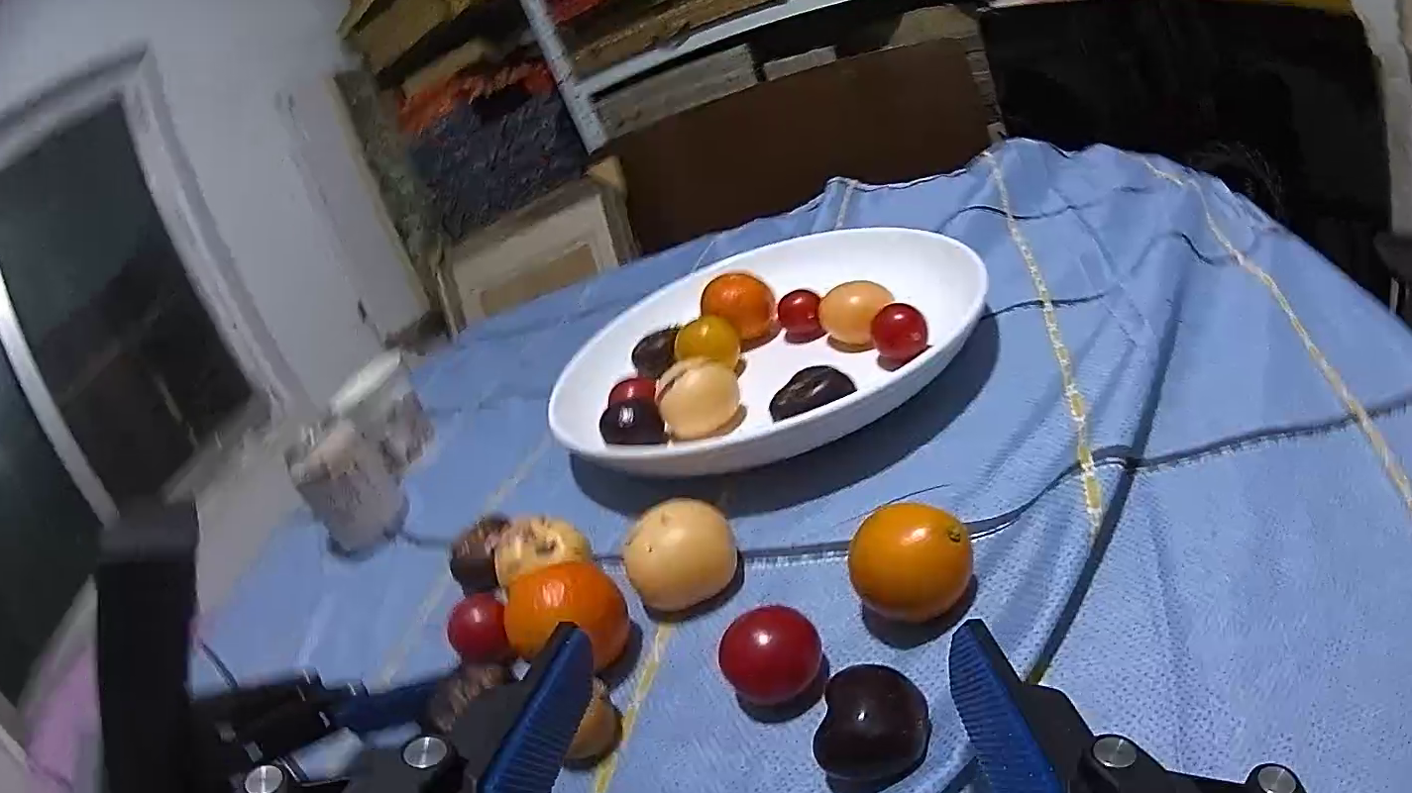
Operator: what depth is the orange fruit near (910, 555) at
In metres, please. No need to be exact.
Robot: 0.17
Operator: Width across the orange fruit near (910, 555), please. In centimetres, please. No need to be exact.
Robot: 4
